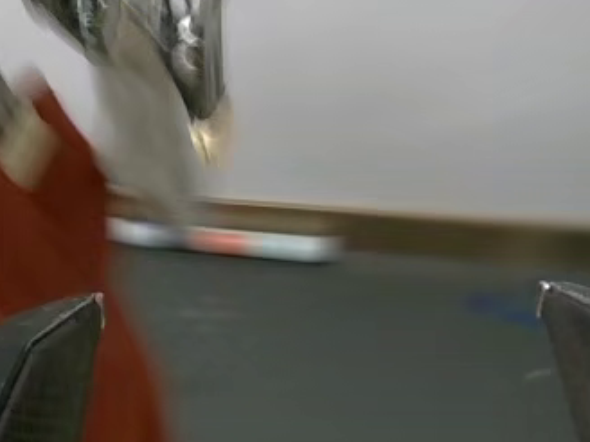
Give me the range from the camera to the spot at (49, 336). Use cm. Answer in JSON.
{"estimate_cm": 8.1}
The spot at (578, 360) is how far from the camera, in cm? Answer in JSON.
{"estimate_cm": 9.6}
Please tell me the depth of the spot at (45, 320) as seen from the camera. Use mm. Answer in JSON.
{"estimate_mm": 85}
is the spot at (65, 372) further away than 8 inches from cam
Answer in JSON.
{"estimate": false}
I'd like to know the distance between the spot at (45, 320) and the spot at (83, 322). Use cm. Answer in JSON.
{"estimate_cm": 0.9}
